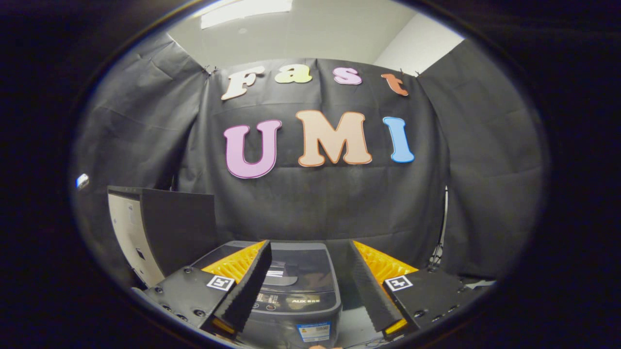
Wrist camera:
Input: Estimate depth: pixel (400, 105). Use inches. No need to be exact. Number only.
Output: 29
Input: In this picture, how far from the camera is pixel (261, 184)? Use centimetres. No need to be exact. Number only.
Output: 66
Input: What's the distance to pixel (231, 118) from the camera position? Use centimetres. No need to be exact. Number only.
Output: 69
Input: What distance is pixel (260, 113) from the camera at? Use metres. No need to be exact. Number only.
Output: 0.68
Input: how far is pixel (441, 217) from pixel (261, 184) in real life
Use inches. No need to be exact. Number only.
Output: 40
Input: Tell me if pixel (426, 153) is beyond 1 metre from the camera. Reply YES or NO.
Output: NO.
